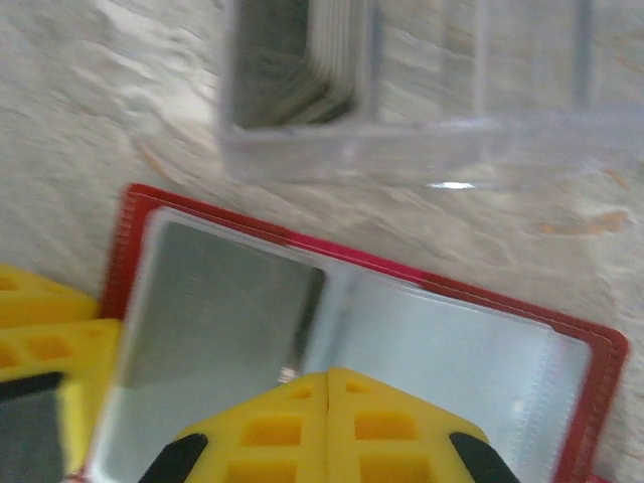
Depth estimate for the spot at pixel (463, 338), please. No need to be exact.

0.12 metres.

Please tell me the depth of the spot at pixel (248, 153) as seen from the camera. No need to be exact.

0.13 metres.

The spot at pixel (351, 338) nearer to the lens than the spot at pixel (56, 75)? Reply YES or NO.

YES.

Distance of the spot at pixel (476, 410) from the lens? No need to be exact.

0.12 metres.

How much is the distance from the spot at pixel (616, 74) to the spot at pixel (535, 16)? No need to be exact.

0.03 metres.

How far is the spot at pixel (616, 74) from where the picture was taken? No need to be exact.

0.11 metres.

